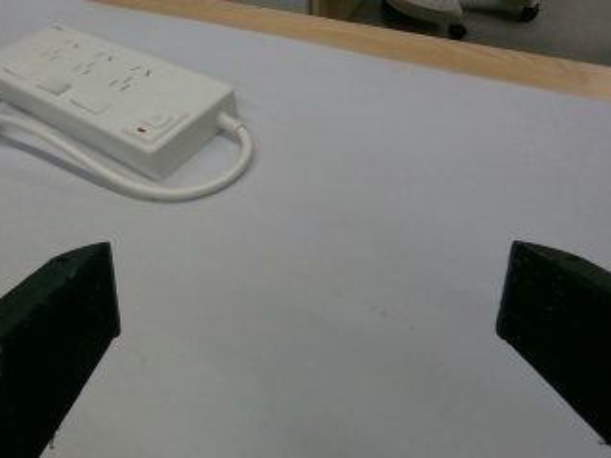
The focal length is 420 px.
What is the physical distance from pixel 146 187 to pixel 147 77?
104 millimetres

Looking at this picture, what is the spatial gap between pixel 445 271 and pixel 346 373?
78 mm

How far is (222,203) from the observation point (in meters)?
0.254

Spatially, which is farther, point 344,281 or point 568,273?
point 344,281

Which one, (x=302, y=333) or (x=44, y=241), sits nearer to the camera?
(x=302, y=333)

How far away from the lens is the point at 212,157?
0.921 feet

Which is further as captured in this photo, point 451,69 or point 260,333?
point 451,69

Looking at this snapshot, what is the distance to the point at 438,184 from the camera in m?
0.267

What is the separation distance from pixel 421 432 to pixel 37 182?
0.271m

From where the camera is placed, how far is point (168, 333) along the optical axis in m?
0.198

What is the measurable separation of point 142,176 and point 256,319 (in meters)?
0.133

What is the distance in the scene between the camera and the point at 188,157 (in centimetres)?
27.8

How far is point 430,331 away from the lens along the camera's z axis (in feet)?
0.668

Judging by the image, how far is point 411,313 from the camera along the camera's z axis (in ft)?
0.686

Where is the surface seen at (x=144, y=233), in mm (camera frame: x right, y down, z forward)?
(-96, 3, 238)

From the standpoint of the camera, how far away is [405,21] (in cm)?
171.8

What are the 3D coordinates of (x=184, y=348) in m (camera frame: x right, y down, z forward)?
(-0.058, 0.057, 0.194)
